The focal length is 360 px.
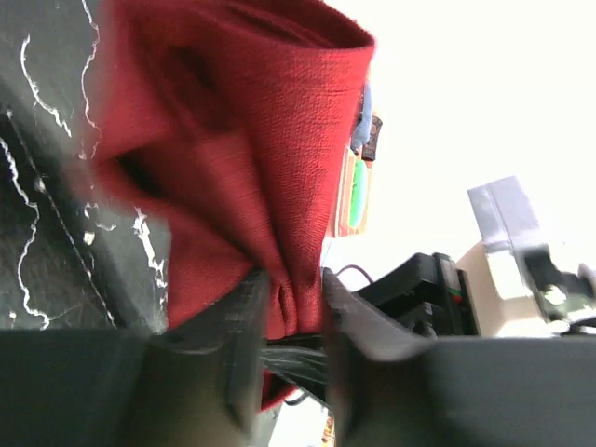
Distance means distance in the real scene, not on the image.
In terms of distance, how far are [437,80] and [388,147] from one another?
0.454 ft

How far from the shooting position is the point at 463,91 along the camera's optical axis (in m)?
0.586

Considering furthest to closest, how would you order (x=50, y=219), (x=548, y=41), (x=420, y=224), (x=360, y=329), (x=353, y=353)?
(x=420, y=224) → (x=548, y=41) → (x=50, y=219) → (x=360, y=329) → (x=353, y=353)

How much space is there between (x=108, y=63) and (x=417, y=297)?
0.654 ft

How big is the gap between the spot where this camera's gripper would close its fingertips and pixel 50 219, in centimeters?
11.1

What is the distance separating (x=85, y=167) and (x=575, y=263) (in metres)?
0.216

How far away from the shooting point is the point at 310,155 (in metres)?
0.120

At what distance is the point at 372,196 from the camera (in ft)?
2.432

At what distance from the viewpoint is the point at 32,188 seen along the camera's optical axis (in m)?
0.149

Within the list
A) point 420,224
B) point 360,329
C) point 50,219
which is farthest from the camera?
point 420,224

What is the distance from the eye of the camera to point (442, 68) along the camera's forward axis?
0.575 metres

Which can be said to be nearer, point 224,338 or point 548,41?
point 224,338

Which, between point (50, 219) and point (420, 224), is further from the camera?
point (420, 224)

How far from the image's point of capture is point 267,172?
0.423 feet

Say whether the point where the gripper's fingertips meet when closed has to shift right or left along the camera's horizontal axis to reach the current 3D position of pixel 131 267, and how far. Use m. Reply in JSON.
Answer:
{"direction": "left", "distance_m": 0.096}

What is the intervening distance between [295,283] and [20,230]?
115 millimetres

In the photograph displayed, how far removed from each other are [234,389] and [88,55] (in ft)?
0.558

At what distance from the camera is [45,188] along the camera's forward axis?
0.155 m

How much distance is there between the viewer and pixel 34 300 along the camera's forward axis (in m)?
0.156

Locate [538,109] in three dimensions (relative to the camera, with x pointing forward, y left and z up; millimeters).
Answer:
(568, -379, 186)

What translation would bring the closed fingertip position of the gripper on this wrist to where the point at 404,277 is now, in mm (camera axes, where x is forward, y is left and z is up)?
(51, -60, -8)

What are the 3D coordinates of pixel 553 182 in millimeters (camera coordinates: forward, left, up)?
(625, -442, 78)

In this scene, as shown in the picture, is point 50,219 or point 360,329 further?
point 50,219

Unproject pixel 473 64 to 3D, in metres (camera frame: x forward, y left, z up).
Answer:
(0.560, -0.271, 0.253)

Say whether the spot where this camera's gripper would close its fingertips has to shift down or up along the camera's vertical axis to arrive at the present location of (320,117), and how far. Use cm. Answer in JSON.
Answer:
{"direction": "up", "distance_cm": 5.3}

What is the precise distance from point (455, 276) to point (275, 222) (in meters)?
0.114

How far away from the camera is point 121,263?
203 millimetres
